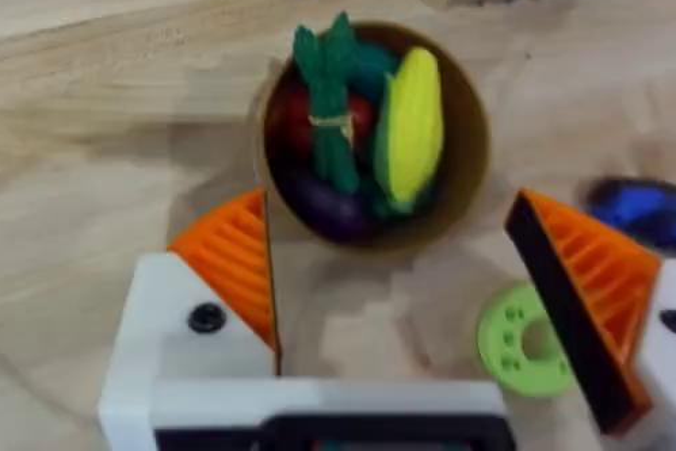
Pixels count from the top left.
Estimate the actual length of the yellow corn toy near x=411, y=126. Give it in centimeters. 10.4
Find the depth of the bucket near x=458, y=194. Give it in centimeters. 31.4
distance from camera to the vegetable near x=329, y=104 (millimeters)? 306
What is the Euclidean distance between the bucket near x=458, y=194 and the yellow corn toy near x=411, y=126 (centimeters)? 6.5
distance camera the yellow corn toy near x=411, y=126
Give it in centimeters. 27.8
